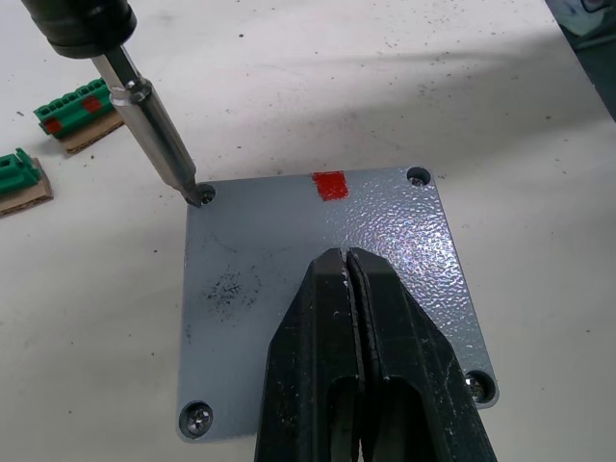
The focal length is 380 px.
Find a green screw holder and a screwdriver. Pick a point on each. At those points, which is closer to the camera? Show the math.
Green screw holder: at (20, 173), depth ≈ 16.9 cm
Screwdriver: at (92, 29), depth ≈ 7.0 cm
Comparison: 7.0 < 16.9
Answer: screwdriver
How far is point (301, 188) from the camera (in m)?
0.112
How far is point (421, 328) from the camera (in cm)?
6.9
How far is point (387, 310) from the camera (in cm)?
7.0
